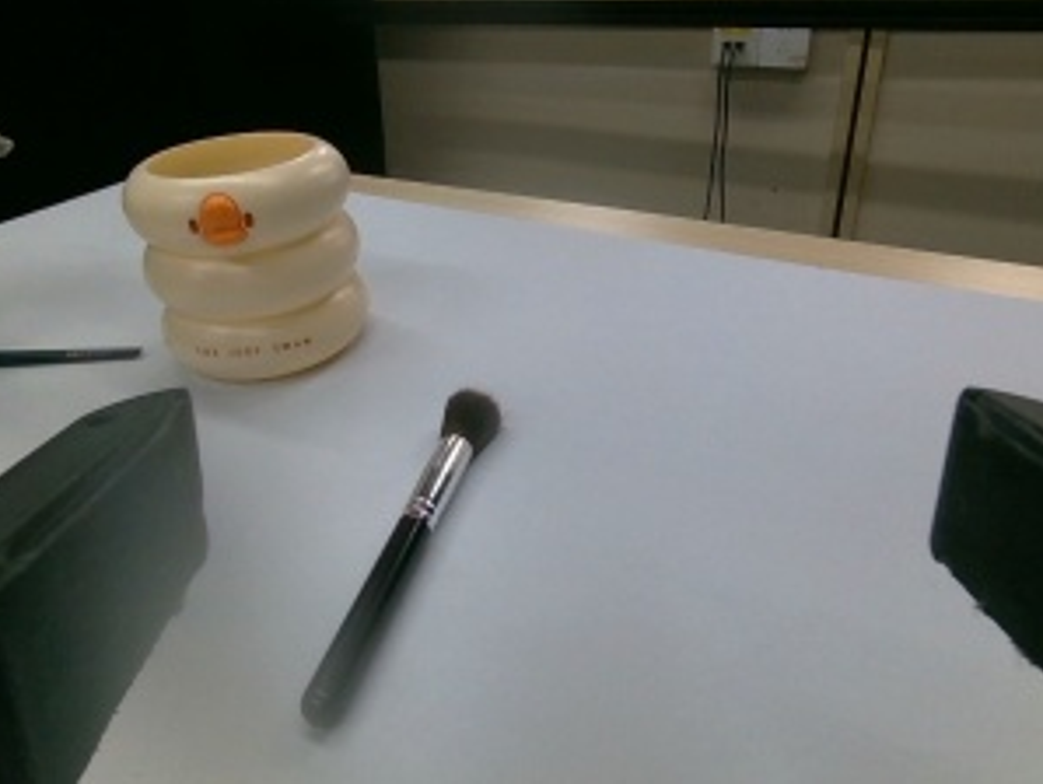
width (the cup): 9.5 cm
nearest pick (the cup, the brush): the brush
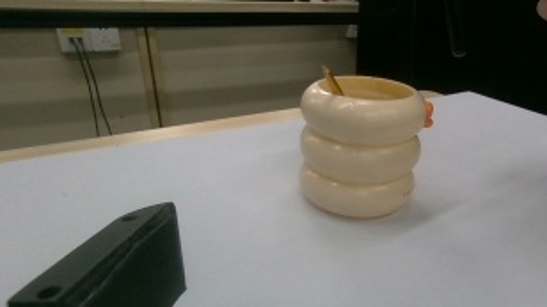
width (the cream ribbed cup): 9.6 cm
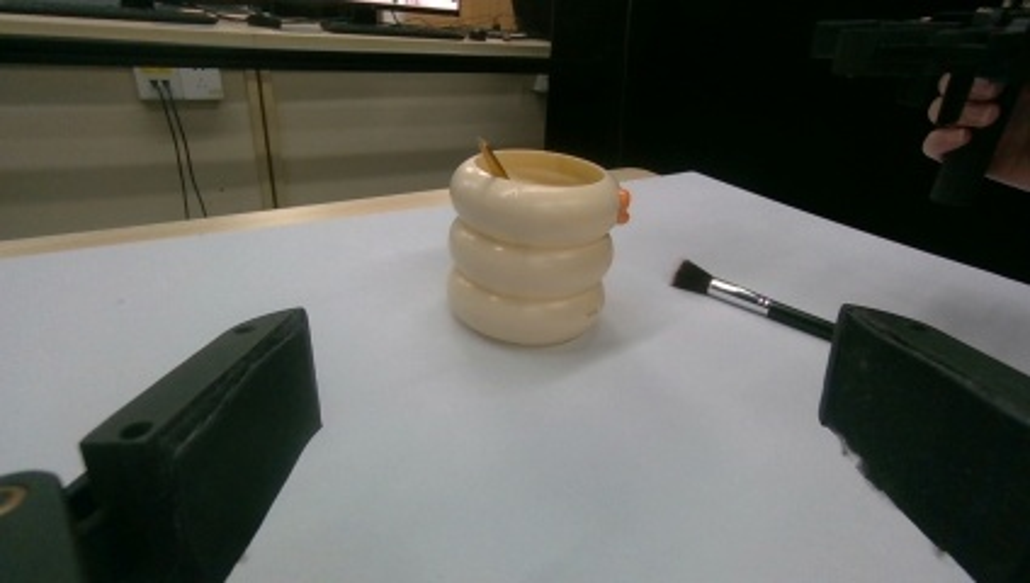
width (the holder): 9.4 cm
